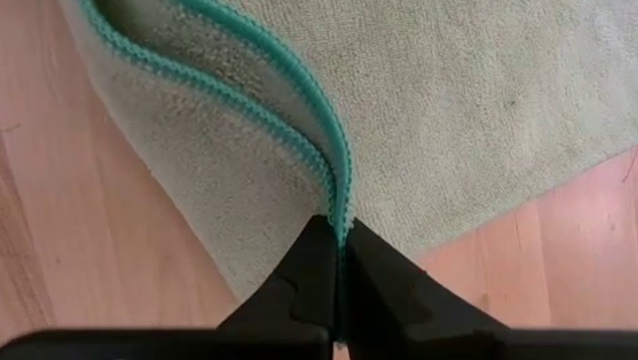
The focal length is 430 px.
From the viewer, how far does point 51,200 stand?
0.14 m

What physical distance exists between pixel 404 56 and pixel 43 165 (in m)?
0.15

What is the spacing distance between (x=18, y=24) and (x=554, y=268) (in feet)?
0.93

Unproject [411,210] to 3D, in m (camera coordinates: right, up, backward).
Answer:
(0.041, -0.014, -0.198)

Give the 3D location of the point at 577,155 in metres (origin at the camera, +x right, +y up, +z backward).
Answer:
(0.143, 0.014, -0.246)

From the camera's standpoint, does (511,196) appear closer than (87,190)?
No

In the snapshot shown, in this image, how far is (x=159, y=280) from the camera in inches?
6.16

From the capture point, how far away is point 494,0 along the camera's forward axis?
21.3 cm

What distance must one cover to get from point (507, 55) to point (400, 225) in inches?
4.09

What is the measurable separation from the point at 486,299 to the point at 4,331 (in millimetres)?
214

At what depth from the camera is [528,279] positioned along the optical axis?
25.1cm

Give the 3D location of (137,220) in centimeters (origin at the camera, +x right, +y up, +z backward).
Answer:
(-6.4, -1.4, -15.1)

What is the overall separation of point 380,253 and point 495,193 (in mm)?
157

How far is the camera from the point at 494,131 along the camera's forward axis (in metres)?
0.22

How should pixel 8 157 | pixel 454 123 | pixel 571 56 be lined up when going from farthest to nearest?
1. pixel 571 56
2. pixel 454 123
3. pixel 8 157

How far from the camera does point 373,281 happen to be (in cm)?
7.3

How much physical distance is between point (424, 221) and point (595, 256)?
0.15 meters

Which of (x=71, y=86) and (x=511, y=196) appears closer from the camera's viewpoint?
(x=71, y=86)

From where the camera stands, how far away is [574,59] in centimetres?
24.3

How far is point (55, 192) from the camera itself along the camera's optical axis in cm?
13.8

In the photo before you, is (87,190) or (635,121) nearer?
(87,190)

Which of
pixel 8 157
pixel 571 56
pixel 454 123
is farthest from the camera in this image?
pixel 571 56

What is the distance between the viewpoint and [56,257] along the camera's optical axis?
0.14 m
